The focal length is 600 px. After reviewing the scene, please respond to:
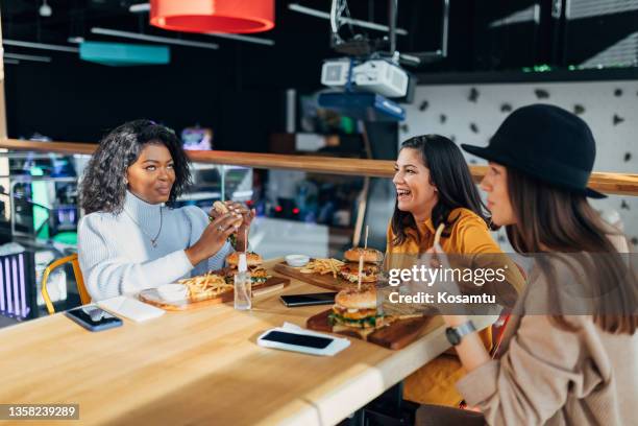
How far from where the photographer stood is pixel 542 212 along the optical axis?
1417 millimetres

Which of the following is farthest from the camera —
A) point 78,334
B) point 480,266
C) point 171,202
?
point 171,202

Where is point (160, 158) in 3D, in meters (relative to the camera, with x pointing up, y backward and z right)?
(0.23, -2.50, -0.66)

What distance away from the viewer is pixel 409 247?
2.43m

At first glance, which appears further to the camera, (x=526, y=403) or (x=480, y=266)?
(x=480, y=266)

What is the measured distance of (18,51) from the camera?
44.9 feet

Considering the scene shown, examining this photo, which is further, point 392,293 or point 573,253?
point 392,293

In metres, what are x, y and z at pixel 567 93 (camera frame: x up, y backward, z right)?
(1.32, -6.69, 2.75)

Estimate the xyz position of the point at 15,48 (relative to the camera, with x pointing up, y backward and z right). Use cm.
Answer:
(361, -1328, -668)

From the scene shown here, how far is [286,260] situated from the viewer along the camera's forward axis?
260cm

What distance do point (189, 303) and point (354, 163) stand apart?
50.9 inches

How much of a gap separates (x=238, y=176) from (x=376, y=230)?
3.59 metres

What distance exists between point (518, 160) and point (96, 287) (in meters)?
1.57

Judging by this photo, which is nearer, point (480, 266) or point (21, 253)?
point (480, 266)

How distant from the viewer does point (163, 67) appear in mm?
14289

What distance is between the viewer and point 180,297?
199 cm

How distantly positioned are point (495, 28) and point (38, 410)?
6897mm

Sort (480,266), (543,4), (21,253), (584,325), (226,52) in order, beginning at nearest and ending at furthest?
1. (584,325)
2. (480,266)
3. (21,253)
4. (543,4)
5. (226,52)

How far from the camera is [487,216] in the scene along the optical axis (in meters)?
2.39

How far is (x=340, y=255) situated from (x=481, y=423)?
3.92m

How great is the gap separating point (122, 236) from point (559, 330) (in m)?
1.71

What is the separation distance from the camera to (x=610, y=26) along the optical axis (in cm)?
621

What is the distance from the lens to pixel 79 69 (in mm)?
14852
